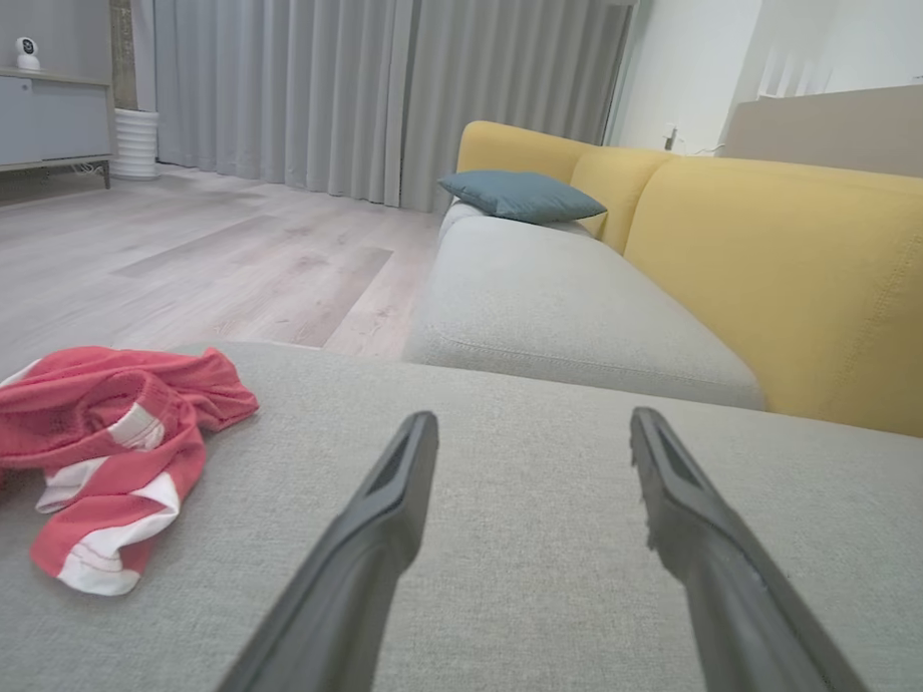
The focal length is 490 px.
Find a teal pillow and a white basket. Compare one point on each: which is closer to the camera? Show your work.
Teal pillow: pixel (524, 197), depth ≈ 170.9 cm
White basket: pixel (135, 121), depth ≈ 257.1 cm
Compare the depths: 170.9 < 257.1
Closer: teal pillow
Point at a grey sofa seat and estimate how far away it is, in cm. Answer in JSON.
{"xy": [537, 623], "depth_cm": 24.7}
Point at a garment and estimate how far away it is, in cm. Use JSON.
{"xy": [95, 417], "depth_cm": 27.4}
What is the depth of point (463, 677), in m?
0.218
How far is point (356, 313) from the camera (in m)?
1.586
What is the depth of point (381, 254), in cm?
230.1
